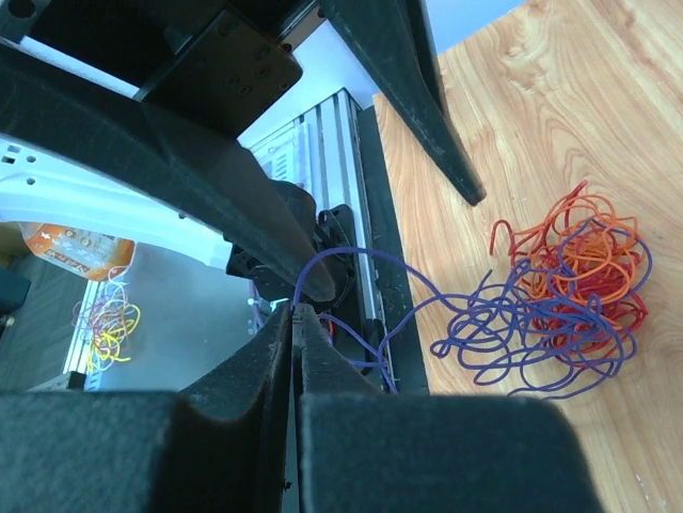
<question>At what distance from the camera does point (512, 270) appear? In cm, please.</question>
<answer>37.7 cm</answer>
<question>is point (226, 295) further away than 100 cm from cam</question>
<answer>no</answer>
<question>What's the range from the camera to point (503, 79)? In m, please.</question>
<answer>0.483 m</answer>
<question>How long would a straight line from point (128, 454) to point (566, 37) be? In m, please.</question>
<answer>0.541 m</answer>
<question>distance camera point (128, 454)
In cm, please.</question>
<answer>3.0 cm</answer>
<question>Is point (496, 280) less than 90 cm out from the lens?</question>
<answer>yes</answer>
